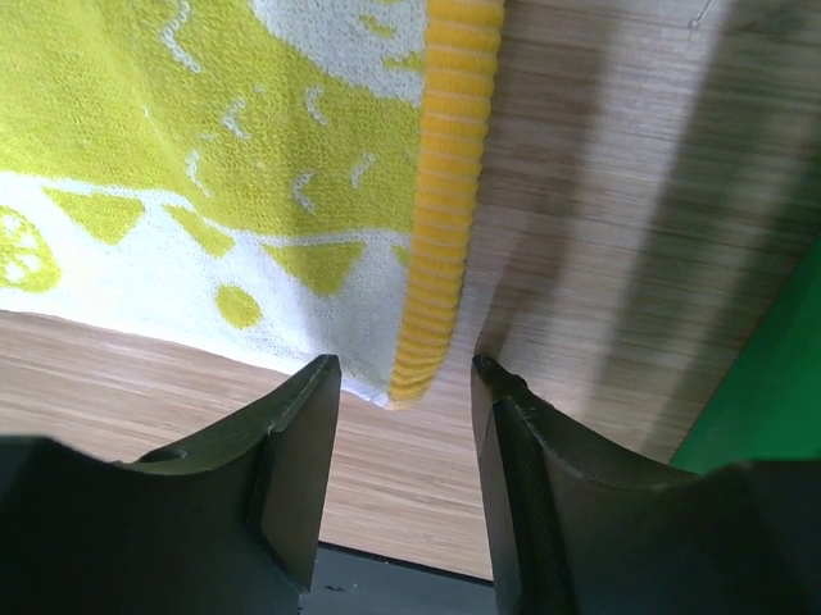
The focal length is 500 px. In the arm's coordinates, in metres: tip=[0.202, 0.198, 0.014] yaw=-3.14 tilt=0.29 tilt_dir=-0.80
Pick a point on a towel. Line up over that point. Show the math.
Towel: pixel (237, 180)
Where the gripper would land: (402, 367)
Gap right in the picture: about -0.038 m
Gap up in the picture: about 0.057 m
Picture right, in the arm's axes = (cos(yaw), sin(yaw)) = (cos(-3.14), sin(-3.14)) = (-1.000, -0.002)
Picture up, in the arm's axes = (-sin(yaw), cos(yaw)) = (0.002, -1.000)
Move = gap right * picture right + gap up * picture up = -0.038 * (-1.000, -0.002) + 0.057 * (0.002, -1.000) = (0.038, -0.057) m
Target = tip + move = (0.202, 0.198) + (0.038, -0.057) = (0.240, 0.141) m
Distance to move = sqrt(0.038^2 + (-0.057)^2) = 0.069 m
Lined up before the move (within 0.02 m)? 0.069 >= 0.02, so no
